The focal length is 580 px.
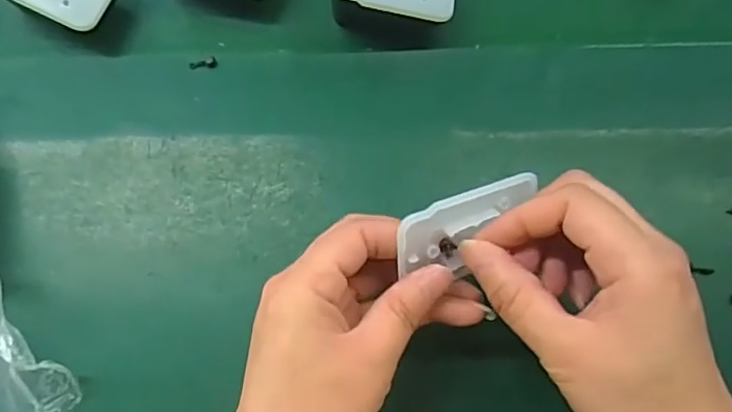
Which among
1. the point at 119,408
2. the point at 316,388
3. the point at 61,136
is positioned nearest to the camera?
the point at 316,388

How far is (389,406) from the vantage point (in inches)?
10.89

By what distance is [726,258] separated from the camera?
299 millimetres

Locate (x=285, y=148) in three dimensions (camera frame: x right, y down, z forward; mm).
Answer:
(-44, -31, 310)

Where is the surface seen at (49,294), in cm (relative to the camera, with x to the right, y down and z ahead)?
(-16.4, 4.6, 29.3)

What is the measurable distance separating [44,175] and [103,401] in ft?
0.402

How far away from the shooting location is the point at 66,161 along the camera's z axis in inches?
11.95

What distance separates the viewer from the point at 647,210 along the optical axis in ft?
1.006

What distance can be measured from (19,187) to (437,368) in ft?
0.782

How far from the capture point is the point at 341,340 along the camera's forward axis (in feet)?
0.687

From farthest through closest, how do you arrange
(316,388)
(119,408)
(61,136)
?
1. (61,136)
2. (119,408)
3. (316,388)

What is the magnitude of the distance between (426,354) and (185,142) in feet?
0.549

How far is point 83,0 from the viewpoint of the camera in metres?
0.312

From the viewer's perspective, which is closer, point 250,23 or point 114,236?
point 114,236

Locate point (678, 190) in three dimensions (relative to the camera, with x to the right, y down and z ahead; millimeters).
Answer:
(161, -8, 307)

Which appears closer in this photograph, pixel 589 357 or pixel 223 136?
pixel 589 357

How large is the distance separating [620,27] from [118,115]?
0.927 feet

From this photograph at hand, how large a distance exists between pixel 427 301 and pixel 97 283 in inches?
6.78

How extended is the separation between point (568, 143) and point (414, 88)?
8.6cm

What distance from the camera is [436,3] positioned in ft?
1.032

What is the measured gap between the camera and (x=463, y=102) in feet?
1.036

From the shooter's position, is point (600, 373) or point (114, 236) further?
point (114, 236)

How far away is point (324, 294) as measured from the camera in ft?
0.714
